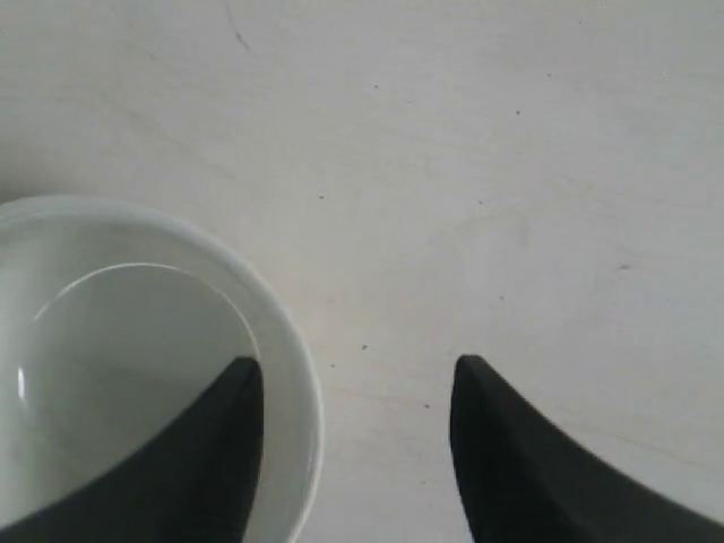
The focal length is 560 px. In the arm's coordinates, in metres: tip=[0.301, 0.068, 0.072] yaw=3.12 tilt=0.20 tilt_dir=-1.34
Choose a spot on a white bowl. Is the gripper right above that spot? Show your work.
White bowl: pixel (127, 308)
Going straight down, the gripper lands at: (366, 302)
Offset right in the picture ≈ -0.084 m
Offset up in the picture ≈ -0.004 m
Picture right, in the arm's axes = (cos(yaw), sin(yaw)) = (cos(3.12), sin(3.12)) = (-1.000, 0.022)
Picture up, in the arm's axes = (-sin(yaw), cos(yaw)) = (-0.022, -1.000)
Move = offset right * picture right + offset up * picture up = -0.084 * (-1.000, 0.022) + (-0.004) * (-0.022, -1.000) = (0.084, 0.002) m
Target = tip + move = (0.301, 0.068) + (0.084, 0.002) = (0.385, 0.070) m
Distance to move = sqrt(0.084^2 + 0.002^2) = 0.084 m
Lined up (within 0.02 m)? 0.084 >= 0.02, so no
